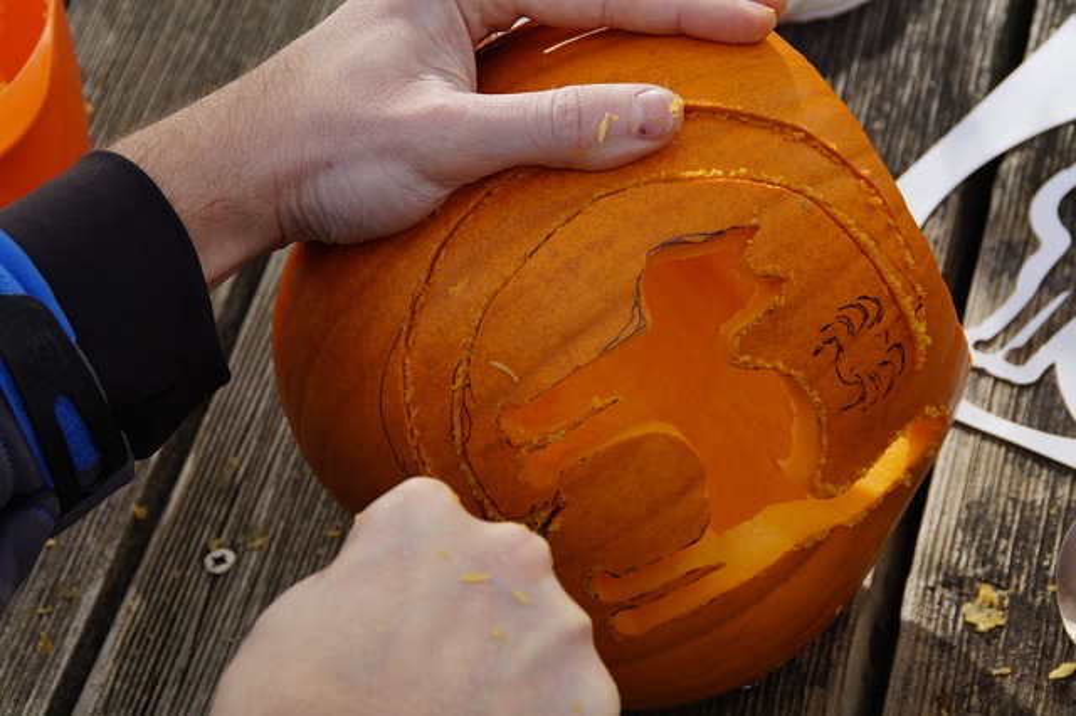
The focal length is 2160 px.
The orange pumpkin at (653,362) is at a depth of 730 millimeters.
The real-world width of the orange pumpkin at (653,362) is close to 220 millimeters.
